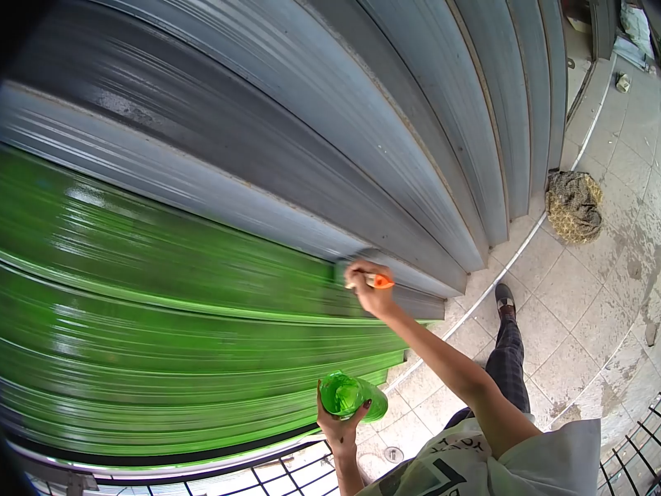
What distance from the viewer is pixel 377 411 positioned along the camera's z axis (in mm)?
405

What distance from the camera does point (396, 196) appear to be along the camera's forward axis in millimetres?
495

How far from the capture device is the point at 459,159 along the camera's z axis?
508 millimetres

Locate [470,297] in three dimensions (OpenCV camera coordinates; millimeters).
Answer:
(688, 243, 1108)

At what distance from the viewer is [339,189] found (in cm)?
36.2

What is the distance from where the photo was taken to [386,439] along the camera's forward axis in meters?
1.130

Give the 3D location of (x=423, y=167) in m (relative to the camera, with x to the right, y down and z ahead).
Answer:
(0.152, -0.135, 0.390)

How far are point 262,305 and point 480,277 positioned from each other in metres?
1.106

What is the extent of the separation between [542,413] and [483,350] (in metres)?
0.506

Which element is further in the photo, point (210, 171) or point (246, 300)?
point (246, 300)

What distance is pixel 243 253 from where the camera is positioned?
0.363 m

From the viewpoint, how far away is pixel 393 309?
0.416m

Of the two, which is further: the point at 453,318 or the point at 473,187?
the point at 453,318

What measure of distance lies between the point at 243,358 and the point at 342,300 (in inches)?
9.39

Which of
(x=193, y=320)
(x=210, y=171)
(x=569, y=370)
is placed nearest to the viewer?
(x=210, y=171)

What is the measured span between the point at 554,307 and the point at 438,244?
783 mm

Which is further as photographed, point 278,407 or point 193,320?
point 278,407

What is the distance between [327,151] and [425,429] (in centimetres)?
138.7

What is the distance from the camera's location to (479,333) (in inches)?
40.87

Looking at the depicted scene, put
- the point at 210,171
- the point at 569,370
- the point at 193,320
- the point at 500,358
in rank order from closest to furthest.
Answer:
the point at 210,171, the point at 193,320, the point at 500,358, the point at 569,370

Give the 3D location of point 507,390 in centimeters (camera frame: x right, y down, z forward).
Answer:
(42.1, 34.4, 43.2)

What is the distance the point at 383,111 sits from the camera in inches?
11.14

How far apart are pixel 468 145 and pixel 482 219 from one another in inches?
16.43
